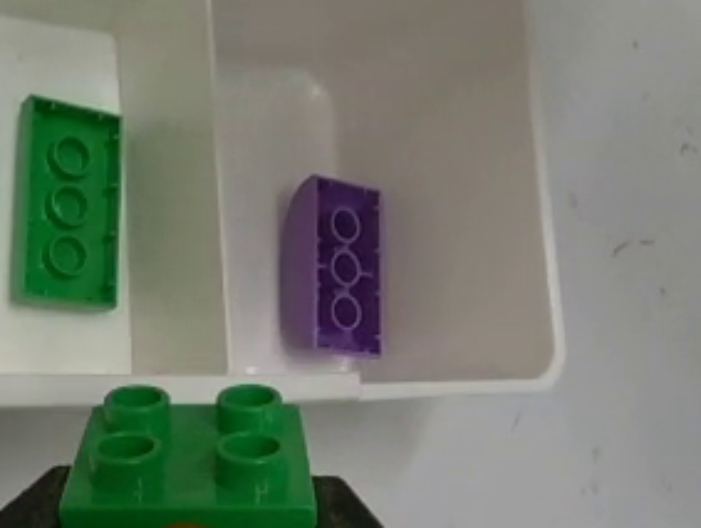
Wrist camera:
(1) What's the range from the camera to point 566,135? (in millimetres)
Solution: 486
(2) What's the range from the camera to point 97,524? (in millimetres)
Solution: 113
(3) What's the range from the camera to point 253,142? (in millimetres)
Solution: 369
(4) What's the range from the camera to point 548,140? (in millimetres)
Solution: 478
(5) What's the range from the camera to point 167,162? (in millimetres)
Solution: 299
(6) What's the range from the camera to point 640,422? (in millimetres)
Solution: 481
